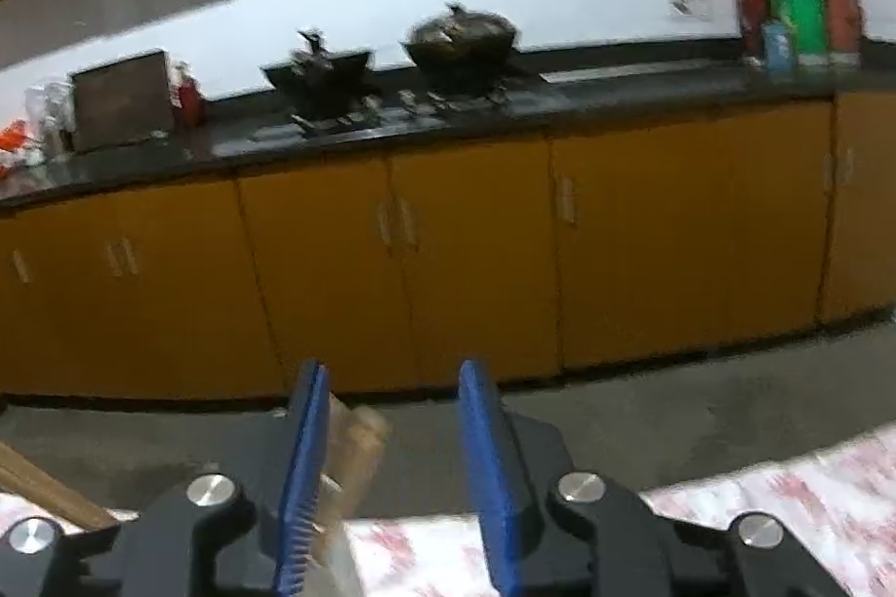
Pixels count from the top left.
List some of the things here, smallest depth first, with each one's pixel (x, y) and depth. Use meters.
metal pot lid: [460, 23], 1.459 m
black gas stove: [501, 90], 1.618 m
red bottle: [189, 100], 1.904 m

